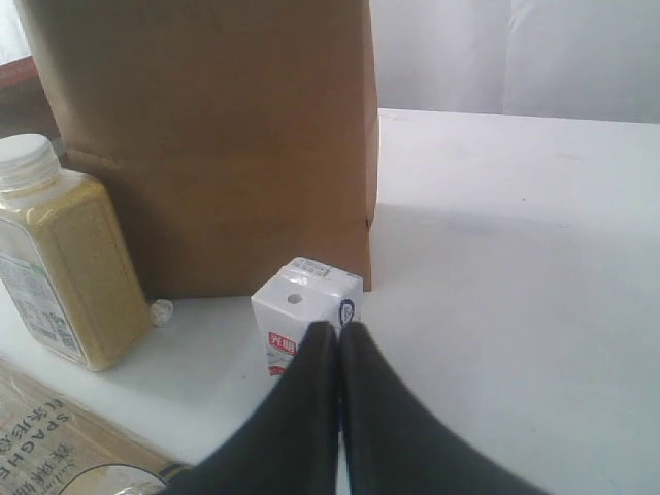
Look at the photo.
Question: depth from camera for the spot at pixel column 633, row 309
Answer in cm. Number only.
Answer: 37.5

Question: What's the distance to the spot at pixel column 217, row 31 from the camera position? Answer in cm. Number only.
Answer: 28.6

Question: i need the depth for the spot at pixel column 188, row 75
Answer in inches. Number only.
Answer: 11.9

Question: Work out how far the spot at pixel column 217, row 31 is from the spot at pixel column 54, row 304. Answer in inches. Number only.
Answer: 8.2

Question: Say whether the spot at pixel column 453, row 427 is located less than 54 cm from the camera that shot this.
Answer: Yes.

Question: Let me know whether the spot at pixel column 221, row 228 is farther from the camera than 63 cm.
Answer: No.

